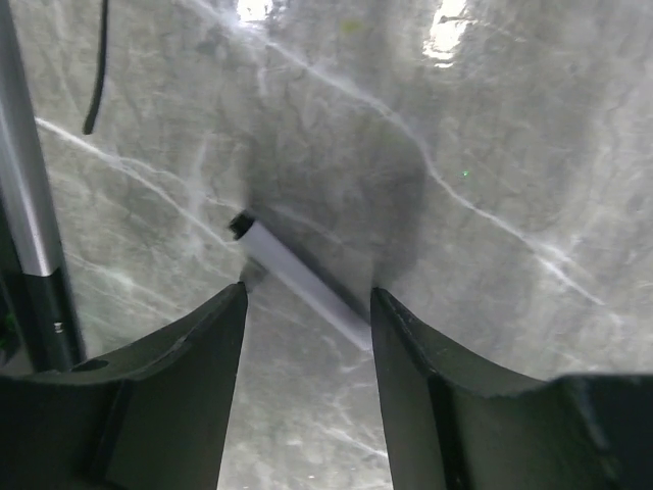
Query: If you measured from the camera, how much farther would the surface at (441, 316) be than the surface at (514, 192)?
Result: 2.9 cm
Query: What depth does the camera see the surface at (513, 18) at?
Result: 10.0 cm
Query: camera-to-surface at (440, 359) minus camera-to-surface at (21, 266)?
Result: -7.5 cm
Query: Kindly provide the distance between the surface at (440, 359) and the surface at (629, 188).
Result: 9.1 cm
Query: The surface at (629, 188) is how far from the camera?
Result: 12.2 cm
